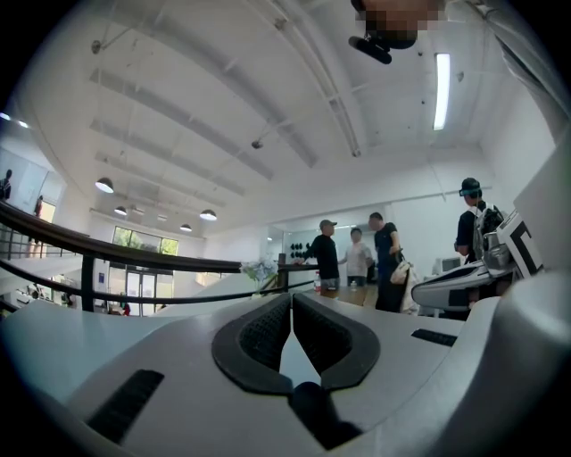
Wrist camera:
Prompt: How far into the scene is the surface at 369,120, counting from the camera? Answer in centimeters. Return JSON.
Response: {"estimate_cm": 185.7}

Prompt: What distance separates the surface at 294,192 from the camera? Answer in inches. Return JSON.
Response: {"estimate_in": 132.2}

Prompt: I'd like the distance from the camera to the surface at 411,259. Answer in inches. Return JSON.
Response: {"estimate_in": 70.2}

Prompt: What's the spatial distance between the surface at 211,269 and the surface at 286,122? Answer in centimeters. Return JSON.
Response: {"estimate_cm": 257.9}

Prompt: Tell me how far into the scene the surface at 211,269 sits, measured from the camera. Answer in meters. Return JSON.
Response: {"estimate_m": 0.684}

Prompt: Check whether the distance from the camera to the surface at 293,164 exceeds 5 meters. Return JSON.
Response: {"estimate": false}

